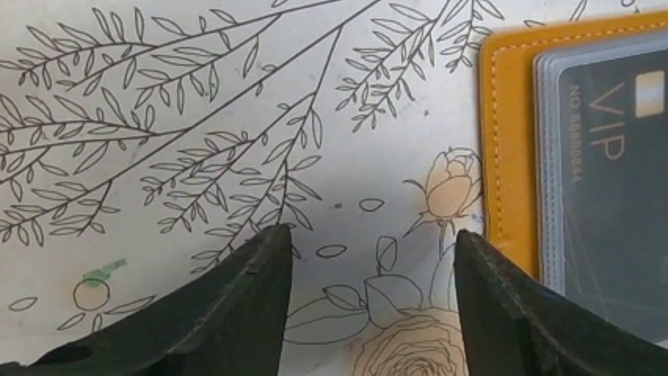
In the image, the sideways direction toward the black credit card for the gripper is right.
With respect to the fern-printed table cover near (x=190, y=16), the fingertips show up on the right side of the frame.
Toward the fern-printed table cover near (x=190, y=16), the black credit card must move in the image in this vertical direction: up.
